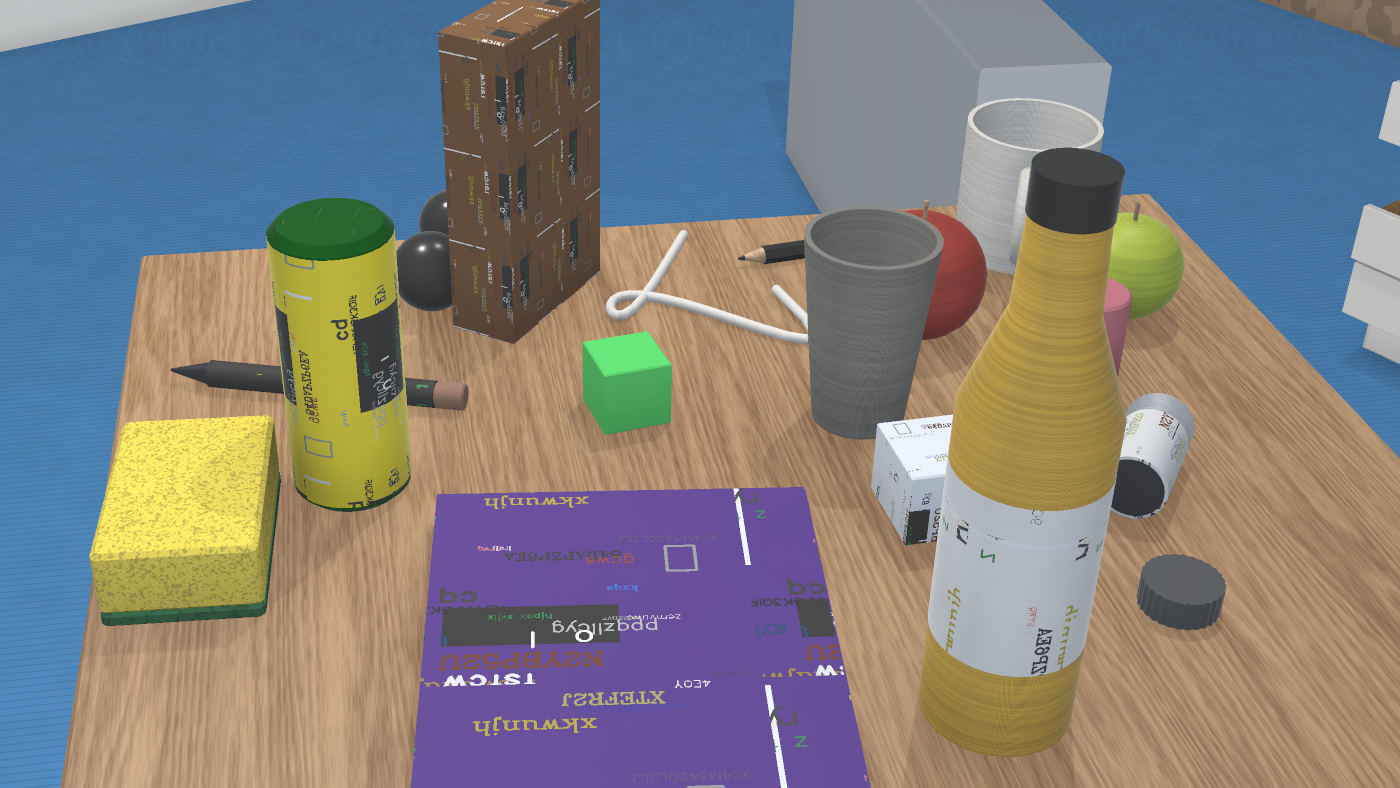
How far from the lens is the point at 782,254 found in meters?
1.00

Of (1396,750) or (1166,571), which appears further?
(1166,571)

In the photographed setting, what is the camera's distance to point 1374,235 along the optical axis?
7.218 ft

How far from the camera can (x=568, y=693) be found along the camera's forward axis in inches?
26.36

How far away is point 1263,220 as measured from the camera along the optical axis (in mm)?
2722

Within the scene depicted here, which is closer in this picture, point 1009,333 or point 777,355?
point 1009,333

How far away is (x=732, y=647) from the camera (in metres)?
0.69

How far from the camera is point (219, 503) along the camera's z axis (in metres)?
0.73

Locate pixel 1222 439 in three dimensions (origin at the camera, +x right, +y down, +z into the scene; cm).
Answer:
(25.6, 2.2, 85.9)

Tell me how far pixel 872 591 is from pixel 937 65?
1448mm

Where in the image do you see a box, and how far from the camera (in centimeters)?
(521, 160), 87.3 centimeters

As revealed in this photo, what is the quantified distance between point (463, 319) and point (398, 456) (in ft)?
0.51

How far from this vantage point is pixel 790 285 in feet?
3.22

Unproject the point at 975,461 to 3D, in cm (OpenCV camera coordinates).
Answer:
(9.6, 2.3, 60.9)

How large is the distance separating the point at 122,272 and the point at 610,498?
1874 mm

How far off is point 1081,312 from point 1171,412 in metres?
0.26

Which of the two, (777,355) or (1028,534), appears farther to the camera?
(777,355)

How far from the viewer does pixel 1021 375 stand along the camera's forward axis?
1.937 ft
